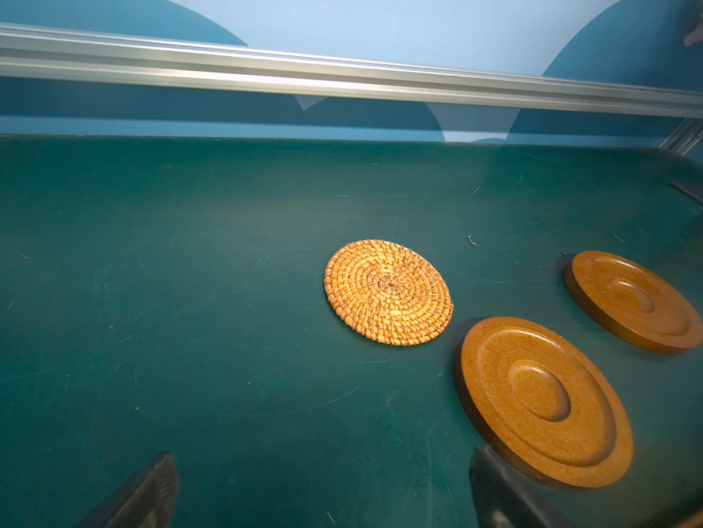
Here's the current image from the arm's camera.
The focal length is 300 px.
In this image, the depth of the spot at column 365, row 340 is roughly 20 cm.
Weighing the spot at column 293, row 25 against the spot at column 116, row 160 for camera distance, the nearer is the spot at column 116, row 160.
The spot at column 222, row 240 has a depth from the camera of 24 cm.
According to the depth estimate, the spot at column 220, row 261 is 22 cm from the camera.
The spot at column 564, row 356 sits 22 cm from the camera.
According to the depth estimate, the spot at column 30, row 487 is 12 cm from the camera.
